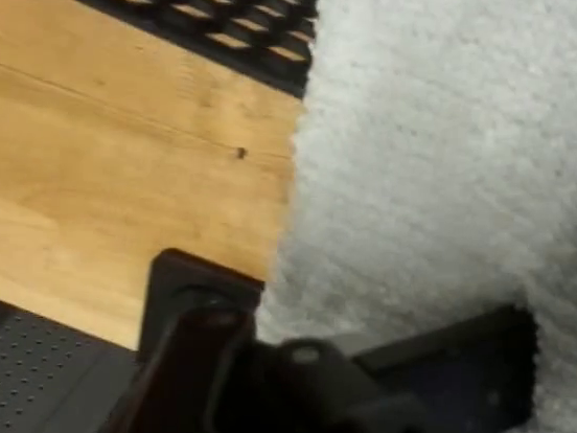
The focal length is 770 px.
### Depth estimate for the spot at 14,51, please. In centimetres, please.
It's 39.3 centimetres away.

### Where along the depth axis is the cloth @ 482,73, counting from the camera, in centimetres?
It's 12.9 centimetres away.

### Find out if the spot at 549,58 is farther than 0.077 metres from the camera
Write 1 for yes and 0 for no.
1

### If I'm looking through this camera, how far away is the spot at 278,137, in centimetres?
It's about 37.1 centimetres away.

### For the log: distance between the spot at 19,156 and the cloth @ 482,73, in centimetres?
That's roughly 34.2 centimetres.

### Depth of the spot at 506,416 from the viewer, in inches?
That's 3.8 inches.

